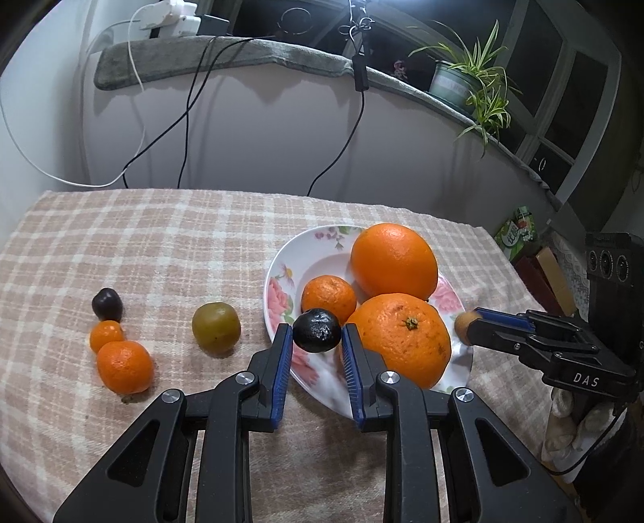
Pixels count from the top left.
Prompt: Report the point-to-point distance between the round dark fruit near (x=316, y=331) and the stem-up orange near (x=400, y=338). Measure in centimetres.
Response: 4.7

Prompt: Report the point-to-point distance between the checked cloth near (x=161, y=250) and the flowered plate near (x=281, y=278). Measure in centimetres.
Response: 11.7

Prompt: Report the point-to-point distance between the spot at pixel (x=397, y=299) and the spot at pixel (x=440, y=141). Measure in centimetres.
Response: 46.6

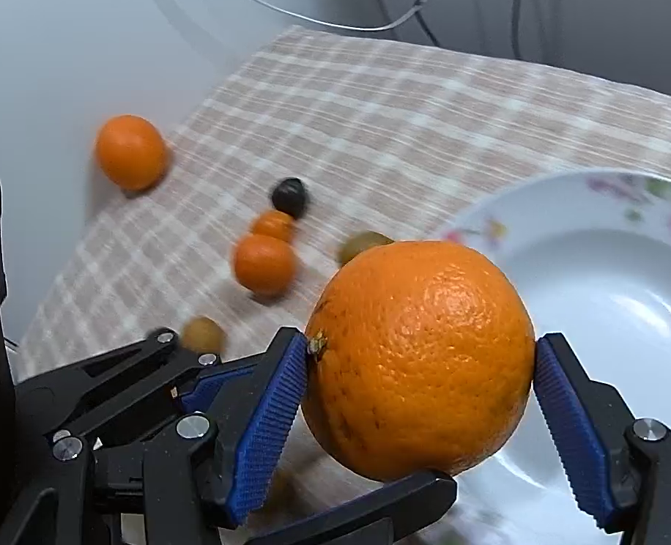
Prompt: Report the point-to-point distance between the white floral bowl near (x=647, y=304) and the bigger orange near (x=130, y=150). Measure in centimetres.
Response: 40.0

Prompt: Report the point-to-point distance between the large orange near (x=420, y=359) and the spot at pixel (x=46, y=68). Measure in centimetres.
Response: 41.7

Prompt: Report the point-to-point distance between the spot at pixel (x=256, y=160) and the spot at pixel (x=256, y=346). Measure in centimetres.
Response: 15.9

